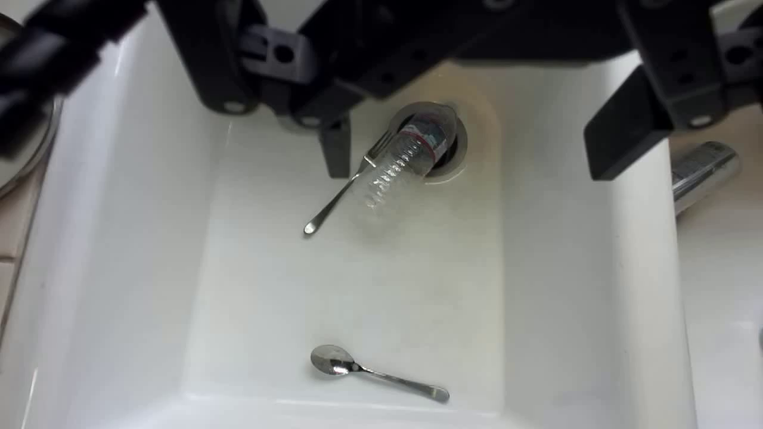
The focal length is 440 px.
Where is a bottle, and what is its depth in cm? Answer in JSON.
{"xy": [422, 140], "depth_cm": 31.6}
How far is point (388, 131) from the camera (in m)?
0.332
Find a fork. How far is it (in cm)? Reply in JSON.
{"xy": [364, 164], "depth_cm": 32.9}
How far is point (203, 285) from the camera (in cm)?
30.7
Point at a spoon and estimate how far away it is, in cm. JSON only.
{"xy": [343, 365], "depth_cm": 30.2}
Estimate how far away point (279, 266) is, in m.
0.314
